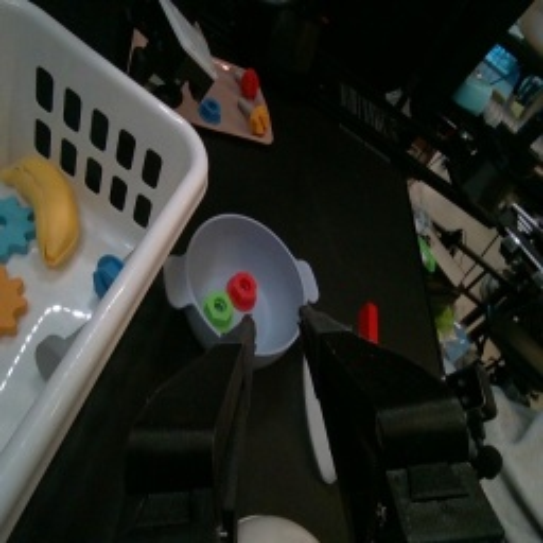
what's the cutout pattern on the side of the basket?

Rows of rounded, elongated slots are cut through the side wall.

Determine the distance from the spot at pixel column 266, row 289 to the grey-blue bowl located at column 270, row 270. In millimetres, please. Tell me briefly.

Around 17 millimetres, point to point.

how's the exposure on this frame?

It's dim overall, with the black table and gripper quite dark.

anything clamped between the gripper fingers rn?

No, the fingers are open with nothing clamped between them.

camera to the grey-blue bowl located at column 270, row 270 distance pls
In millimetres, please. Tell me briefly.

Roughly 371 millimetres.

